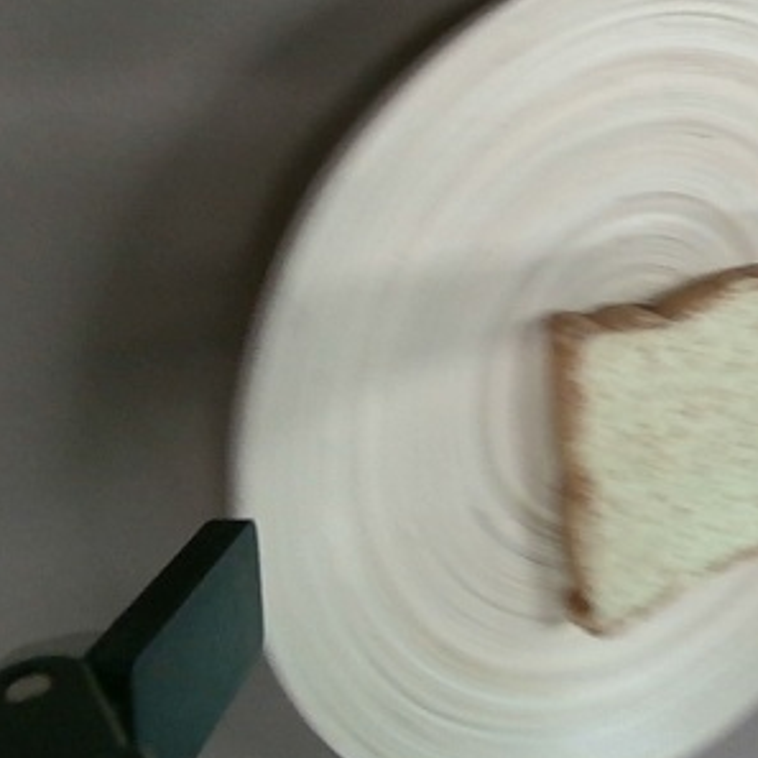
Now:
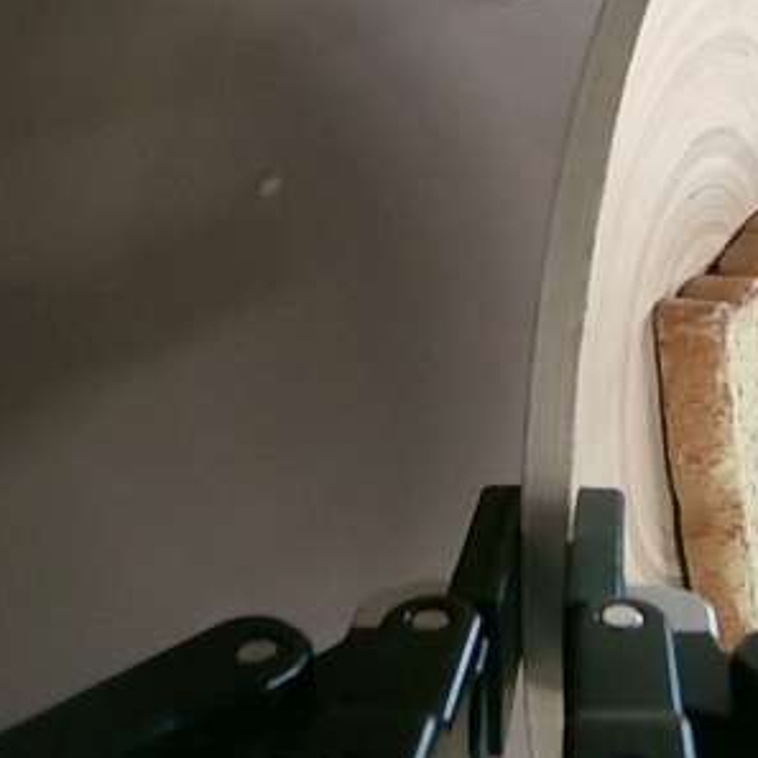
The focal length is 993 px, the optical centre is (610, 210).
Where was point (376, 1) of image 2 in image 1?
out of view
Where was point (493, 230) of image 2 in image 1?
out of view
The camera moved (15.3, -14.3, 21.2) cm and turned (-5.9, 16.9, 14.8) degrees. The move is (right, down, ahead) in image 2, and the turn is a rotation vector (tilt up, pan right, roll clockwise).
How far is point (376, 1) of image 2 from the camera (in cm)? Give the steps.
Match in image 1: out of view, so can't triangulate
Estimated depth ≈ 36.0 cm
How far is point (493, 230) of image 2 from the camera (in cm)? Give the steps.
Match in image 1: out of view, so can't triangulate
Estimated depth ≈ 42.6 cm
